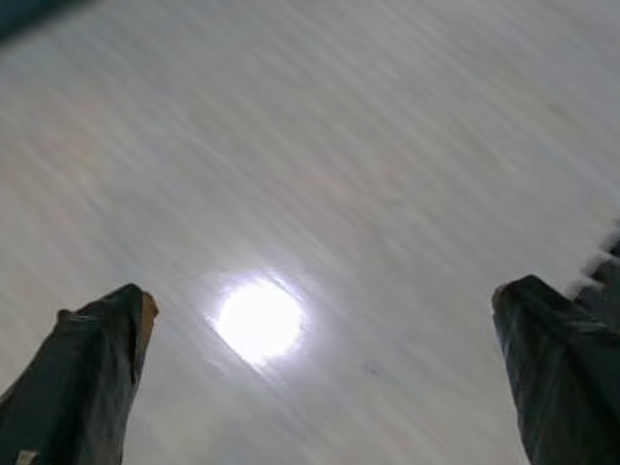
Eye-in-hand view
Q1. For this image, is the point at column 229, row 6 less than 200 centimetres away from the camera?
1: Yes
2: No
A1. 1: Yes

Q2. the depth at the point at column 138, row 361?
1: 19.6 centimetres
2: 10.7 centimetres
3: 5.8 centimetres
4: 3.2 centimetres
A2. 2: 10.7 centimetres

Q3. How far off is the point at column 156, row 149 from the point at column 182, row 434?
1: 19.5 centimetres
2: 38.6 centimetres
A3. 2: 38.6 centimetres

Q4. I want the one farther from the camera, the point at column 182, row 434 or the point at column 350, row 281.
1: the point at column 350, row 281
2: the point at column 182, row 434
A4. 1: the point at column 350, row 281

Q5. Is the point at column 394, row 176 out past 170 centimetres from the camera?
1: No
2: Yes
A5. 1: No

